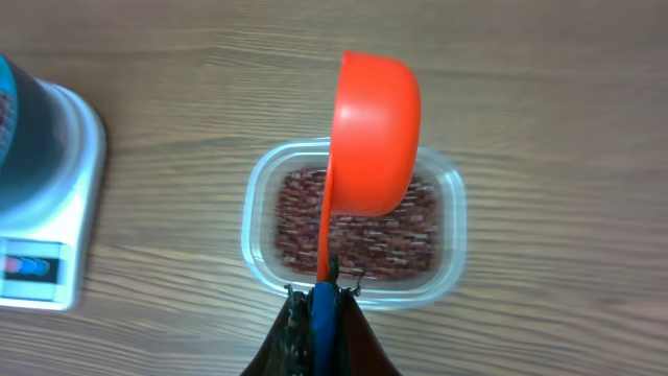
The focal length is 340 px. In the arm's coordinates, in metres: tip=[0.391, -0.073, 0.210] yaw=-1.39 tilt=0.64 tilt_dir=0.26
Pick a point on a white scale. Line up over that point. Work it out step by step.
White scale: at (47, 220)
Going straight down, the gripper lands at: (345, 277)
Gap right in the picture ≈ -0.285 m
Gap up in the picture ≈ 0.048 m
Picture right, in the arm's axes = (cos(yaw), sin(yaw)) = (cos(-1.39), sin(-1.39)) = (0.180, -0.984)
Picture up, in the arm's axes = (-sin(yaw), cos(yaw)) = (0.984, 0.180)
Move = gap right * picture right + gap up * picture up = -0.285 * (0.180, -0.984) + 0.048 * (0.984, 0.180) = (-0.004, 0.289) m
Target = tip + move = (0.391, -0.073) + (-0.004, 0.289) = (0.387, 0.216) m
Length of the move = sqrt((-0.004)^2 + 0.289^2) = 0.289 m
Lined up to begin with (within 0.02 m)? 0.289 >= 0.02, so no
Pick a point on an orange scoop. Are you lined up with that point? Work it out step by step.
Orange scoop: at (377, 108)
Going straight down, the gripper lands at: (345, 277)
Gap right in the picture ≈ 0.017 m
Gap up in the picture ≈ 0.068 m
Picture right, in the arm's axes = (cos(yaw), sin(yaw)) = (cos(-1.39), sin(-1.39)) = (0.180, -0.984)
Picture up, in the arm's axes = (-sin(yaw), cos(yaw)) = (0.984, 0.180)
Move = gap right * picture right + gap up * picture up = 0.017 * (0.180, -0.984) + 0.068 * (0.984, 0.180) = (0.070, -0.004) m
Target = tip + move = (0.391, -0.073) + (0.070, -0.004) = (0.461, -0.077) m
Length of the move = sqrt(0.070^2 + (-0.004)^2) = 0.070 m
Lined up (within 0.02 m)? 0.070 >= 0.02, so no
